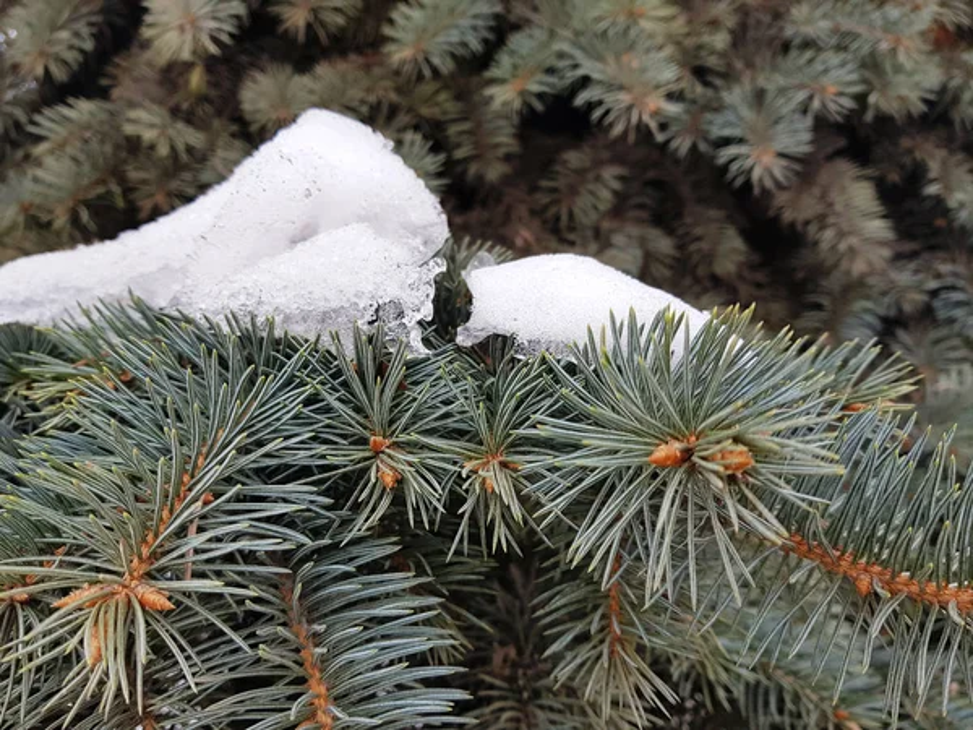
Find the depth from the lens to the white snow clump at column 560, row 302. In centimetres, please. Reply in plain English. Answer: Close to 21.9 centimeters.
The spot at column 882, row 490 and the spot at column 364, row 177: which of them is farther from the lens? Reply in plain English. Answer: The spot at column 364, row 177 lies farther out.
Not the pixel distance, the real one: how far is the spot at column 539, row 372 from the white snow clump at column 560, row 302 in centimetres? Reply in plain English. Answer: roughly 2.1 centimeters
